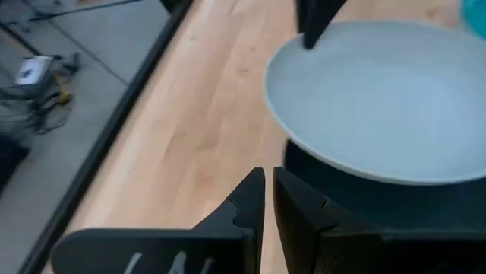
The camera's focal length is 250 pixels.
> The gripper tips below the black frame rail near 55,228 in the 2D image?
no
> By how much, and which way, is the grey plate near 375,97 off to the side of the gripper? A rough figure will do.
11 cm to the right
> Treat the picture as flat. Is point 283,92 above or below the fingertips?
above
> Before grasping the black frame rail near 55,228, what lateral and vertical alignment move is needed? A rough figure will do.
27 cm to the left, 18 cm down
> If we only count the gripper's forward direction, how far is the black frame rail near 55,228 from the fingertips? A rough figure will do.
18 cm
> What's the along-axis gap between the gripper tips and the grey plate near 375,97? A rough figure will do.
12 cm
